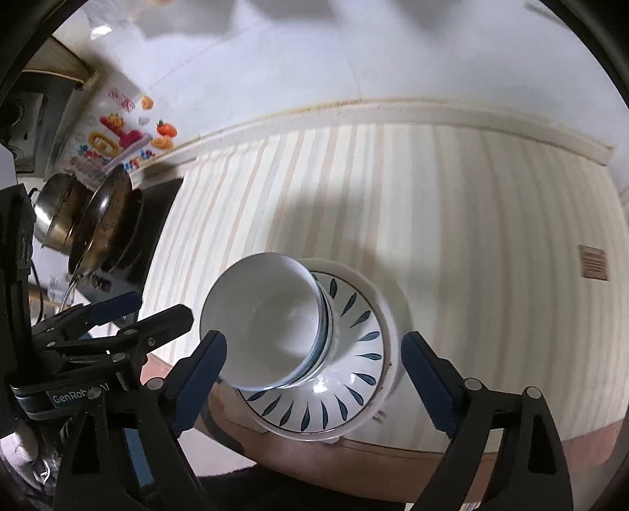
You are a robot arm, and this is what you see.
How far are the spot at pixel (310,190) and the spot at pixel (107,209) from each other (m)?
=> Looks like 0.422 m.
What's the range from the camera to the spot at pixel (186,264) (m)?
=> Roughly 0.417 m.
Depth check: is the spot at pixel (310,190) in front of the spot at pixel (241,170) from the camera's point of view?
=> Yes.
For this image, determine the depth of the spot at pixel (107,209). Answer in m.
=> It's about 0.360 m away.
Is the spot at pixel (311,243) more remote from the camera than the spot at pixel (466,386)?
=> Yes.
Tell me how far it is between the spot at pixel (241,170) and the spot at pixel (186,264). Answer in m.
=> approx 0.213 m
